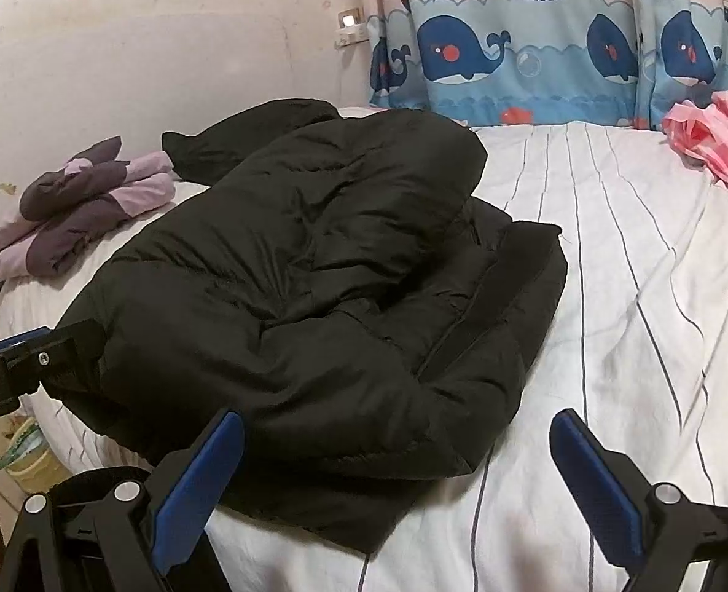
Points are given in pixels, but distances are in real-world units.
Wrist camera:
Q: Measure the straight-line distance from pixel [322, 590] to pixel [441, 20].
A: 1.238 m
Q: Let me know the depth of pixel [441, 20].
A: 0.892 m
Q: farther from camera: pixel [563, 426] or pixel [457, 63]?
A: pixel [457, 63]
Q: Depth of pixel [322, 590] from the viewer?
A: 0.155 m
